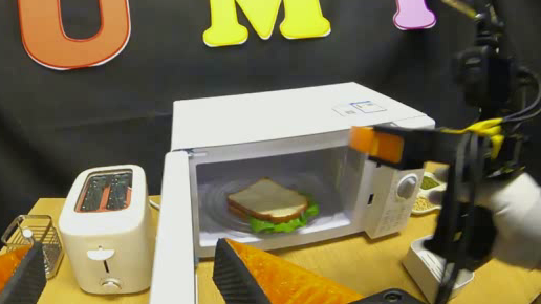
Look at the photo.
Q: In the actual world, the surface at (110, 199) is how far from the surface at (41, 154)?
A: 40 centimetres
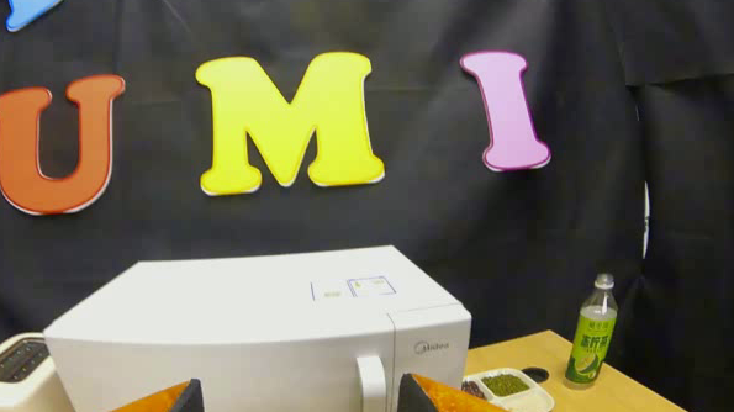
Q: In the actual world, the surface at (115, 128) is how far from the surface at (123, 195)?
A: 14 centimetres
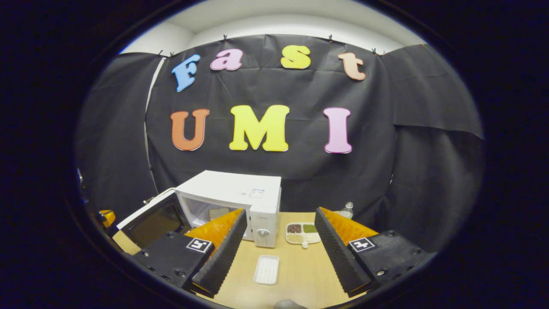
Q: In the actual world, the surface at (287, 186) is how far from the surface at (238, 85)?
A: 79 centimetres
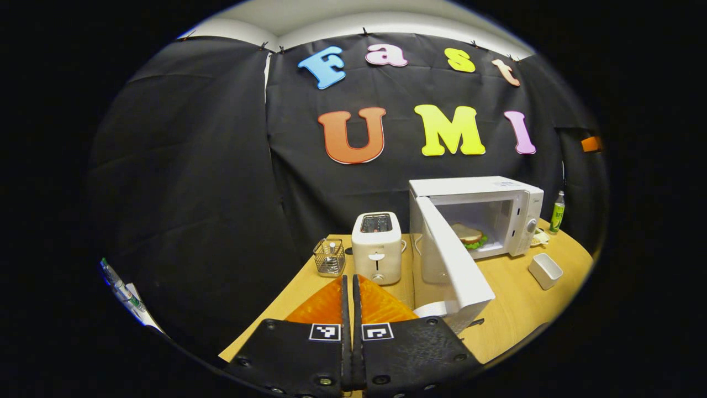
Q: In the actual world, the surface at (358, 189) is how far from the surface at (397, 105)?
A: 49 centimetres
